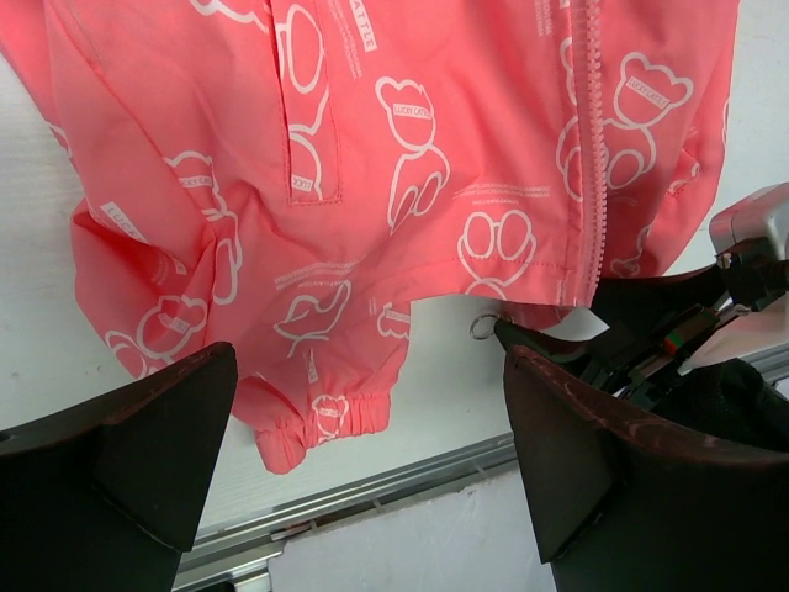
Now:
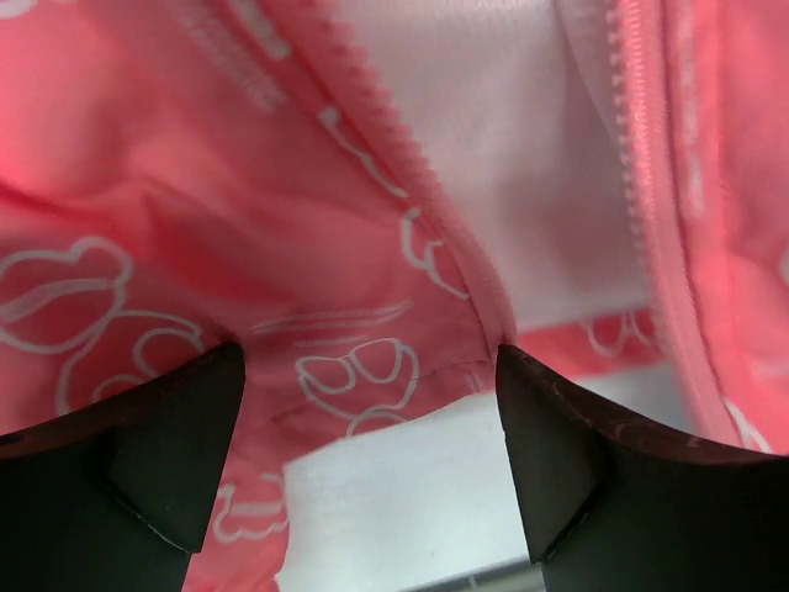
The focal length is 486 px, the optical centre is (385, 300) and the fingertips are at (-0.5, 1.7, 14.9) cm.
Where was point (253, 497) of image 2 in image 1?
[398, 310]
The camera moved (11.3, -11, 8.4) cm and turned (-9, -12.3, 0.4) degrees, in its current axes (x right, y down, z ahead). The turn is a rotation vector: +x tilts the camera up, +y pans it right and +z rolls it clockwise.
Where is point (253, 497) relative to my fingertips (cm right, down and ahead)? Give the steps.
Match in image 1: (398, 310)
Lens distortion: small
Corrected for the turn = (398, 310) rotated by (9, 12.3, -0.4) degrees = (505, 232)
Shift in y = 232 - 497 = -265 px
Pixels from centre = 232 - 300 = -68 px
Depth = (focal length · move down - pixels from centre · move ahead) / shift = (486 · (-11) - (-68) · 8.4) / (-265) = (-5346 - (-571.2)) / (-265) = -4774.8 / (-265) = 18.0 cm
Right of the camera = (x - centre x) · depth / focal length = (253 - 385) · 18.0 / 486 = -4.9 cm
Down from the camera = (y - centre y) · depth / focal length = (497 - 300) · 18.0 / 486 = 7.3 cm
From the fingertips = (right, down, depth) - fingertips = (-4.9, 7.3, 18.0) - (-0.5, 1.7, 14.9) = (-4.4, 5.6, 3.1) cm
Between the fingers? no
